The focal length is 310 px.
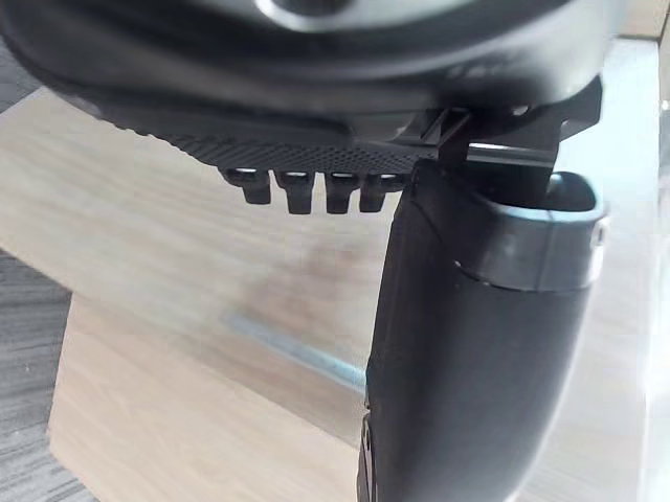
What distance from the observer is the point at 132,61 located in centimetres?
4.0

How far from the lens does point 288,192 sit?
0.12 m

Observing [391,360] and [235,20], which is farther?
[391,360]

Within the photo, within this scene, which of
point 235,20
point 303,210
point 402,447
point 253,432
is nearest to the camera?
point 235,20

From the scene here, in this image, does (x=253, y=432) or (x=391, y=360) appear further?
(x=253, y=432)

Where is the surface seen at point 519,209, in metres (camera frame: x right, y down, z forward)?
(0.020, -0.007, 0.038)

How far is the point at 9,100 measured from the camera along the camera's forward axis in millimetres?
486

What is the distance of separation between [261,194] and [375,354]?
0.254 feet

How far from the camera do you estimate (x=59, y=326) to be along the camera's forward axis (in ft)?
2.14

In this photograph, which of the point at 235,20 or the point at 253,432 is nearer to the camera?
the point at 235,20

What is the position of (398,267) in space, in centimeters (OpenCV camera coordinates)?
(0.9, 0.0, 5.9)

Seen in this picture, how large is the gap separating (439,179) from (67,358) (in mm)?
868

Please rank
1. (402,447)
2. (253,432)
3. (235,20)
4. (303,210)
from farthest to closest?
1. (253,432)
2. (303,210)
3. (402,447)
4. (235,20)

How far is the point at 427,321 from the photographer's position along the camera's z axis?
0.169 feet

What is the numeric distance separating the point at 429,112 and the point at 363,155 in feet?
0.10

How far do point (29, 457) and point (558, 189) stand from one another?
102.9 centimetres

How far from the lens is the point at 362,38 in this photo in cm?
3.8

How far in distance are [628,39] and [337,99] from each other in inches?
15.10

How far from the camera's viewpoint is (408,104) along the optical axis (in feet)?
0.15

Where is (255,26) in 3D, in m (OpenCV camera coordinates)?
(-0.011, -0.028, 0.037)

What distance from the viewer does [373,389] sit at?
0.07 m

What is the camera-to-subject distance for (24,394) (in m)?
0.62

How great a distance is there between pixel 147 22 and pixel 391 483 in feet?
0.29
